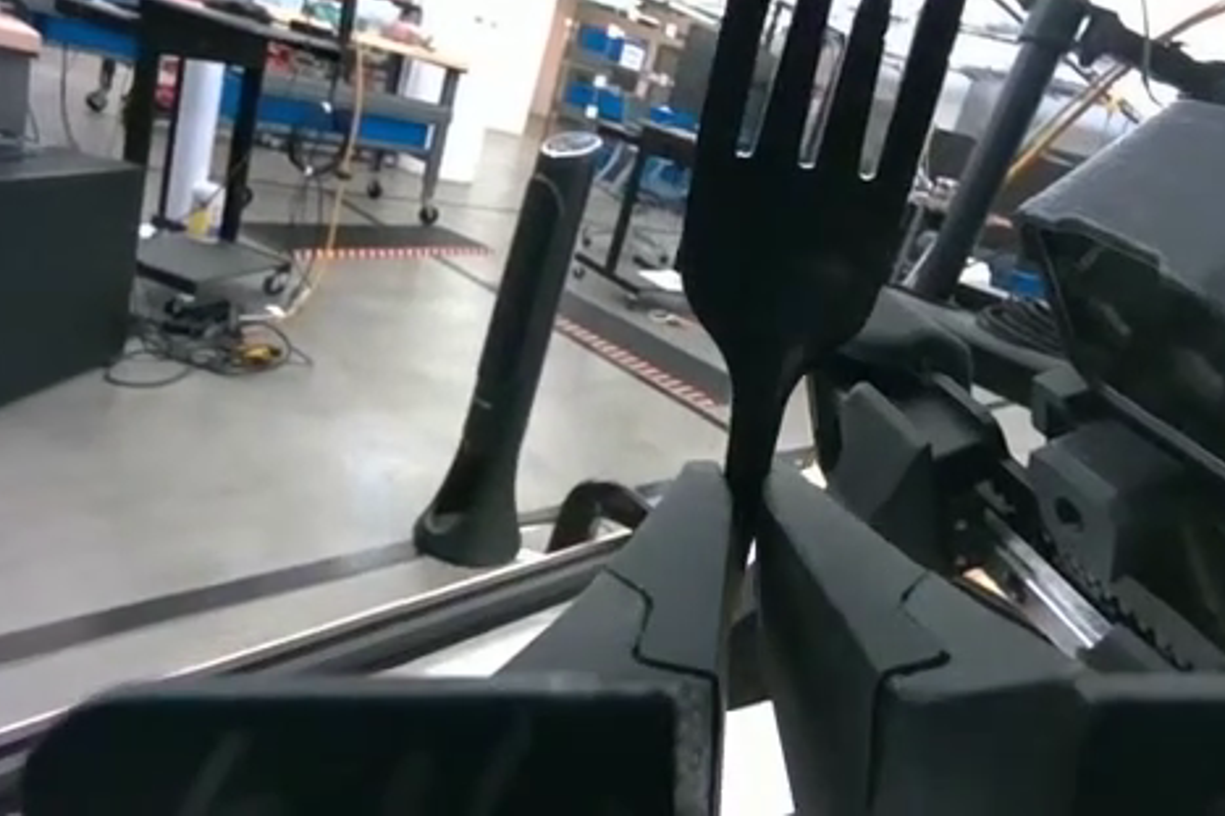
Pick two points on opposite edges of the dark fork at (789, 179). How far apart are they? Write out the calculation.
Physical size ≈ 2.4 cm
Opposite edges: (699, 154), (901, 210)
Size in pixels = √((901 − 699)² + (210 − 154)²) = 210 px
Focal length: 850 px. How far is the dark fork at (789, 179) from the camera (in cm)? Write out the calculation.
Distance = focal length × physical size / size in pixels = 850 × 2.4 / 210 = 9.7 cm
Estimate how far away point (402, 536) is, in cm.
201.1
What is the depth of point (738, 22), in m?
0.090
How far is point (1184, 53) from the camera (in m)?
0.931
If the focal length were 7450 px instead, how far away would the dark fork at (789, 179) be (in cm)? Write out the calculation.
Distance = focal length × physical size / size in pixels = 7450 × 2.4 / 210 = 85.1 cm
